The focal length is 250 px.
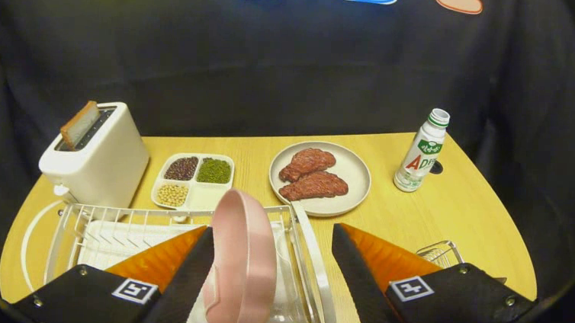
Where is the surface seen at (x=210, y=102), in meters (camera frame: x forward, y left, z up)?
(0.578, 0.191, 0.164)

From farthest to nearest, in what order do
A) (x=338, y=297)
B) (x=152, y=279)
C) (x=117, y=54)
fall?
1. (x=117, y=54)
2. (x=338, y=297)
3. (x=152, y=279)

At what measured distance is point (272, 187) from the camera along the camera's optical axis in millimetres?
464

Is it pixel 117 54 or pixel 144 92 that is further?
pixel 144 92

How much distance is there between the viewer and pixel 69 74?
1.460 ft

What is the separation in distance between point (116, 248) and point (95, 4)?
0.618 metres

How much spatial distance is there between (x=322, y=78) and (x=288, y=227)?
0.387 metres

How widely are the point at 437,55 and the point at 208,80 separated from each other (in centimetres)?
58.8

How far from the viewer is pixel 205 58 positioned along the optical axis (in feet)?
1.623

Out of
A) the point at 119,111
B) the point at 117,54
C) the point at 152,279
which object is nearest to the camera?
the point at 152,279

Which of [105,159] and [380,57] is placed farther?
[380,57]

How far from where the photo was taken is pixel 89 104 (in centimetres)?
38.3

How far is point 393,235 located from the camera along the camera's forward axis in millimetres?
407

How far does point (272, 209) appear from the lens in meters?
0.364

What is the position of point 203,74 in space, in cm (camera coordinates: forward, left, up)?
(52.3, 19.6, 22.9)

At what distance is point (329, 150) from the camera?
56.6 centimetres

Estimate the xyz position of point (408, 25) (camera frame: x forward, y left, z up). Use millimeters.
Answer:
(453, -293, 353)

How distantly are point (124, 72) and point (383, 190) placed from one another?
684 millimetres

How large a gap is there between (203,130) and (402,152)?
52.8 cm

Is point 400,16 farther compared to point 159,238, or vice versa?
point 400,16

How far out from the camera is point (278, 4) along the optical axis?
41.9cm

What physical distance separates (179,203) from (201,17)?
0.442 meters

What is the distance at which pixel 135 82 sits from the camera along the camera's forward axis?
51.1 centimetres
